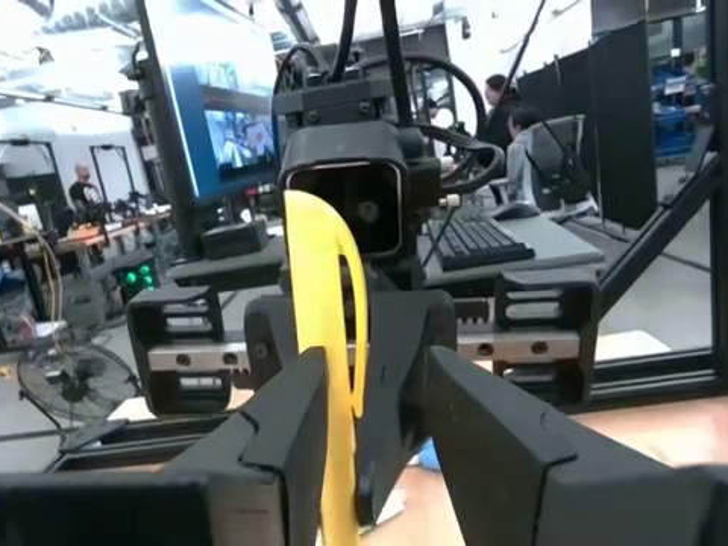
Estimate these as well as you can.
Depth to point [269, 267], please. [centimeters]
89.4
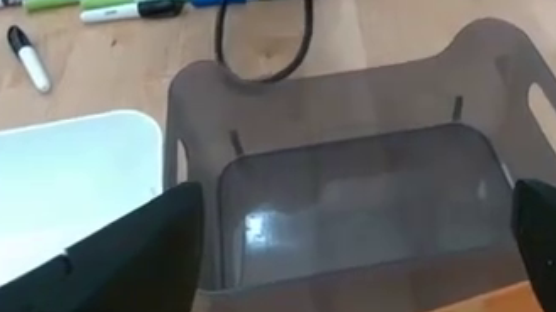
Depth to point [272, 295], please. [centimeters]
22.5
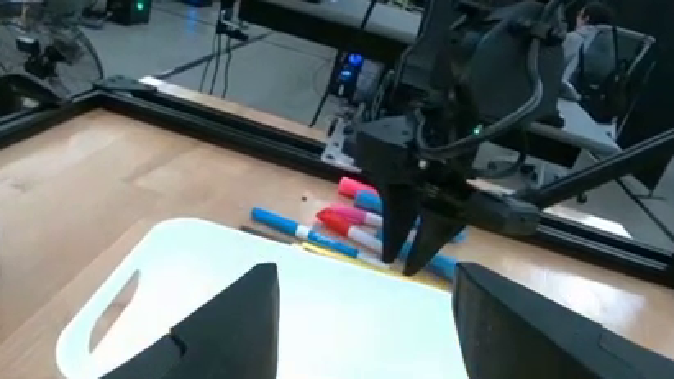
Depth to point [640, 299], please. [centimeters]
57.3
